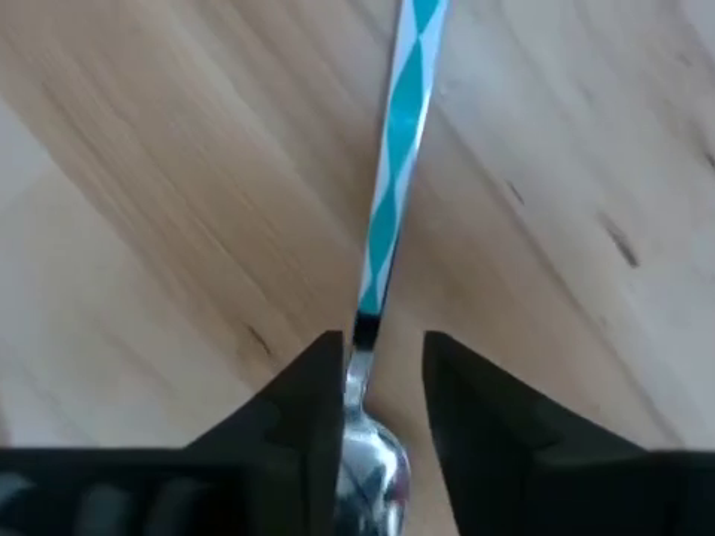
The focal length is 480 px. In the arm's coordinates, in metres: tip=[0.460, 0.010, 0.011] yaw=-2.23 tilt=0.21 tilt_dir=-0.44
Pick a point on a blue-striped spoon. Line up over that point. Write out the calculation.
Blue-striped spoon: pixel (393, 177)
Going straight down, the gripper lands at: (384, 341)
Gap right in the image ≈ 0.001 m
Gap up in the image ≈ 0.039 m
Image right, in the arm's axes = (cos(yaw), sin(yaw)) = (cos(-2.23), sin(-2.23)) = (-0.612, -0.790)
Image up, in the arm's axes = (-sin(yaw), cos(yaw)) = (0.790, -0.612)
Move = gap right × image right + gap up × image up = 0.001 × (-0.612, -0.790) + 0.039 × (0.790, -0.612) = (0.030, -0.025) m
Target = tip + move = (0.460, 0.010) + (0.030, -0.025) = (0.490, -0.015) m
Length of the move = √(0.030² + (-0.025)²) = 0.039 m
Lined up to begin with (within 0.02 m)? 0.039 ≥ 0.02, so no
